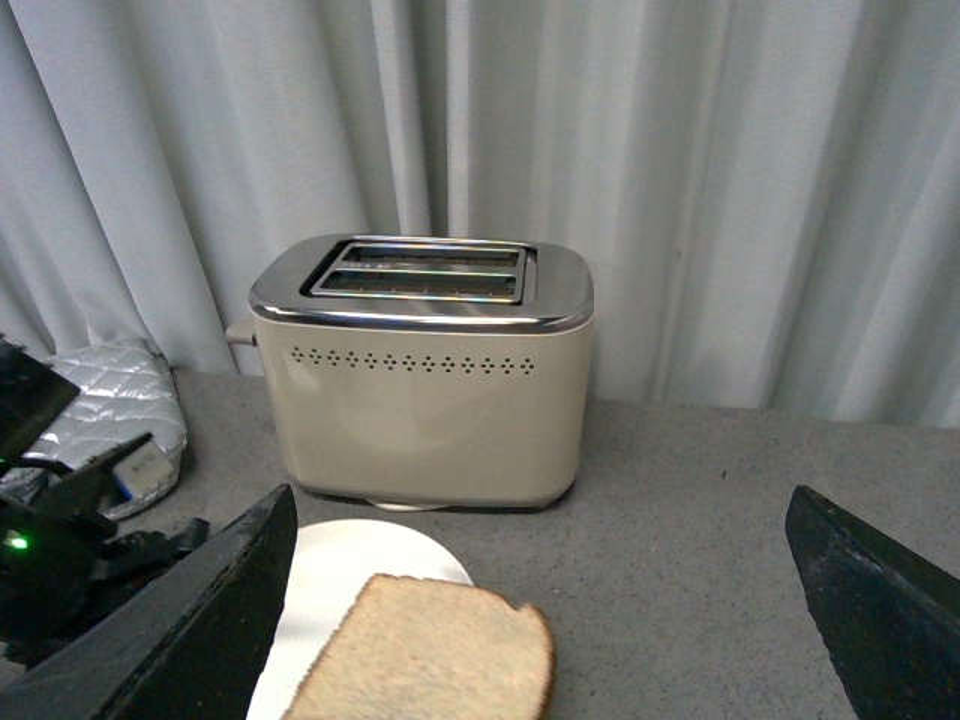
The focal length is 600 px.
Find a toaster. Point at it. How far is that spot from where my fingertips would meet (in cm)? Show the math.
Where the fingertips would meet: pixel (527, 501), depth: about 10.0 cm
Toaster: pixel (428, 359), depth: about 40.9 cm
Ahead = object depth - fingertip depth = 40.9 - 10.0 = 30.9 cm
Right of the fingertips: about -4.4 cm
Down from the fingertips: about -2.8 cm
Total distance = sqrt(ahead^2 + right^2 + down^2) = sqrt(30.9^2 + (-4.4)^2 + (-2.8)^2) = 31.3 cm
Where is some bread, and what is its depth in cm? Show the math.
Pixel: (422, 648)
Edge pixels: (326, 647), (552, 647)
Apparent size = 552 - 326 = 226 px
Physical size: about 13.2 cm
Depth = focal length * physical size / apparent size = 600 * 13.2 / 226 = 35.0 cm
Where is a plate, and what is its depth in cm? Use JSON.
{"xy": [338, 554], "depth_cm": 44.4}
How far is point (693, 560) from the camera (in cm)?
44.4
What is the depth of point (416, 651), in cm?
34.8
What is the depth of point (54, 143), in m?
0.56
